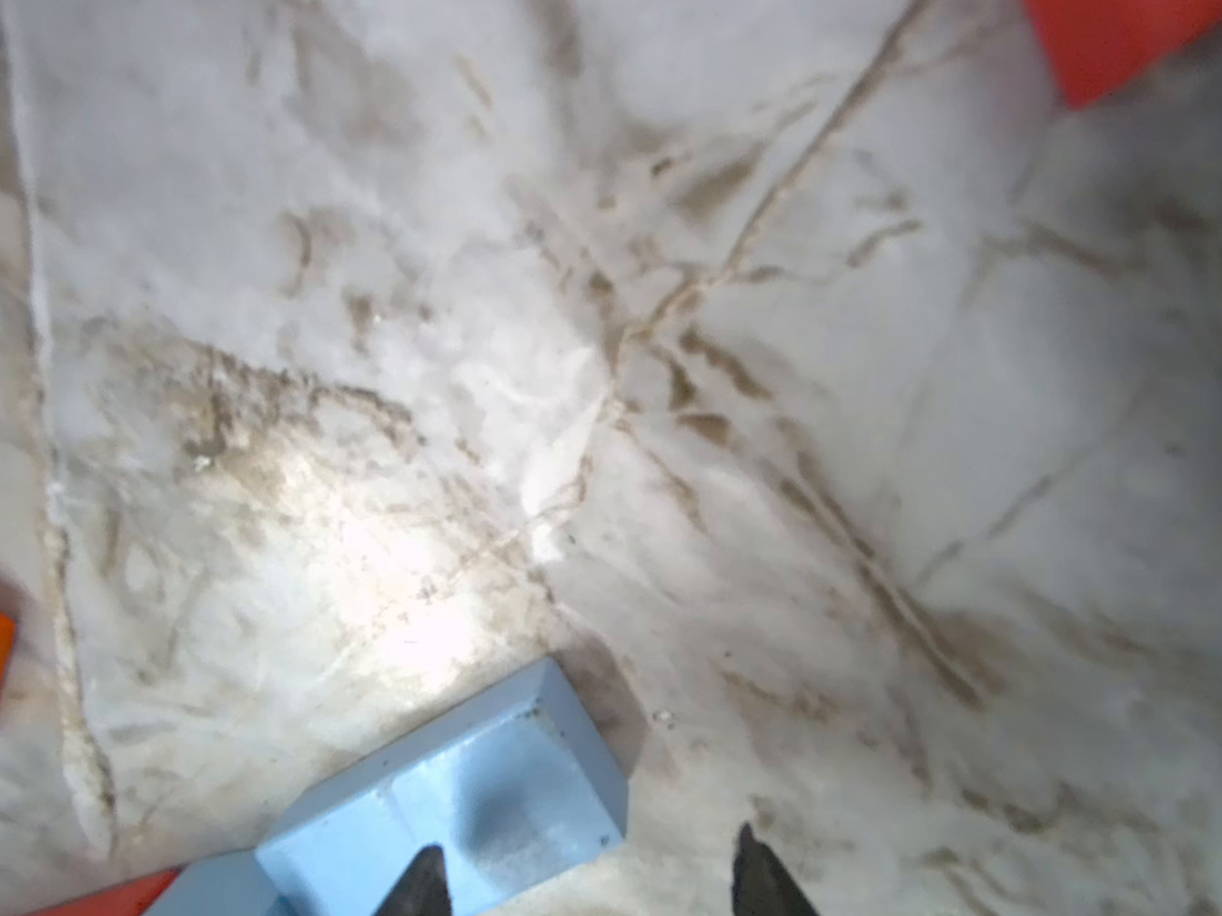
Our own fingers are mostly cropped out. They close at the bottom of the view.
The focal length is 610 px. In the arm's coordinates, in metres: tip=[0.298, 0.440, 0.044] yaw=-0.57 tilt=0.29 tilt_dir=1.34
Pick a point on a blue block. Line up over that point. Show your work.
Blue block: at (501, 785)
Going straight down, the gripper lands at: (603, 852)
Error right in the picture ≈ -0.016 m
Error up in the picture ≈ 0.010 m
Picture right, in the arm's axes = (cos(yaw), sin(yaw)) = (cos(-0.57), sin(-0.57)) = (0.842, -0.540)
Picture up, in the arm's axes = (-sin(yaw), cos(yaw)) = (0.540, 0.842)
Move = error right × picture right + error up × picture up = -0.016 × (0.842, -0.540) + 0.010 × (0.540, 0.842) = (-0.008, 0.017) m
Goal = tip + move = (0.298, 0.440) + (-0.008, 0.017) = (0.290, 0.457) m
Distance to move = √((-0.008)² + 0.017²) = 0.019 m
Lined up already (within 0.02 m)? 0.019 < 0.02, so yes
